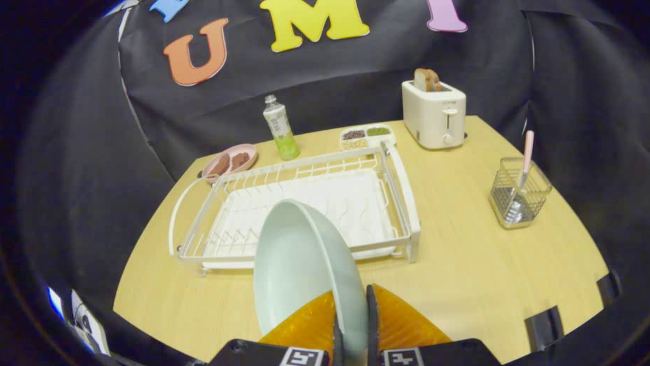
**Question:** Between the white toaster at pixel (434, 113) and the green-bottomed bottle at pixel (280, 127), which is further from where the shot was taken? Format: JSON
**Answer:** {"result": "green-bottomed bottle"}

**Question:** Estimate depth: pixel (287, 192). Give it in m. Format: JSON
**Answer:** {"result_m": 0.538}

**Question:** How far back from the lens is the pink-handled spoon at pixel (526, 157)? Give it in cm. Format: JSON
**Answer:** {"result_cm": 26.9}

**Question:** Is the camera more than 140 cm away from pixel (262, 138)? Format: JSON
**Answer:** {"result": false}

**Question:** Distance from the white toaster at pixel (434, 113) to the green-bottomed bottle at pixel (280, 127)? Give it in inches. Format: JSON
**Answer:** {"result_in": 16.2}

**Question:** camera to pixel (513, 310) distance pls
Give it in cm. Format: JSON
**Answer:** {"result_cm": 18.1}

